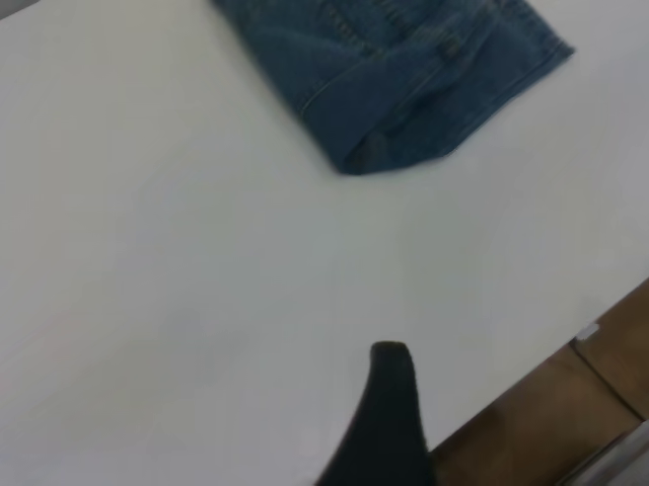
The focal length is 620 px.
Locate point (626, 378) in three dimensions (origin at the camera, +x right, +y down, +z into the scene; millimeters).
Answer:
(606, 264, 1290)

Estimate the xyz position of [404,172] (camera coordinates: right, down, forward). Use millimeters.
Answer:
(67, -72, 575)

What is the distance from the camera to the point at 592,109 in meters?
0.605

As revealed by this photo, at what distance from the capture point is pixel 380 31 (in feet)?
1.945

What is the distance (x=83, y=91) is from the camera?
59.9 cm

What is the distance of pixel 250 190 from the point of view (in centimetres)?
56.1

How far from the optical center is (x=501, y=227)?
0.556m

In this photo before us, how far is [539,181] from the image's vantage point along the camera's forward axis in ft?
1.884

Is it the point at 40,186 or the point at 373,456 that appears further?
the point at 40,186

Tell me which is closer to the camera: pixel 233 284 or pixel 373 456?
pixel 373 456

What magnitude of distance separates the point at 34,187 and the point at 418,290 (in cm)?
34.9

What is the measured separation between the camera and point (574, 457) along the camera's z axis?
3.977 ft

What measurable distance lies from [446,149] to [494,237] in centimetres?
9.4

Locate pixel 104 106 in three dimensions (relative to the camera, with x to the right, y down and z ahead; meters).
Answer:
(-0.214, -0.136, 0.593)

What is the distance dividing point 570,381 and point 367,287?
907mm

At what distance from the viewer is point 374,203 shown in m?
0.561

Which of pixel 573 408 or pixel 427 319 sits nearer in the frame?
pixel 427 319

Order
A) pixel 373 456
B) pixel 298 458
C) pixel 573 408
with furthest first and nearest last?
pixel 573 408, pixel 298 458, pixel 373 456

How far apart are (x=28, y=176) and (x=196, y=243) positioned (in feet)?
0.543

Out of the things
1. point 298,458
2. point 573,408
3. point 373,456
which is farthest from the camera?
point 573,408

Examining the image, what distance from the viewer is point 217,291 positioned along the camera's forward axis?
1.710ft

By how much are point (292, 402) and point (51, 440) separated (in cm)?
18.0

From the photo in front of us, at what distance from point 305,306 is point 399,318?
0.079m
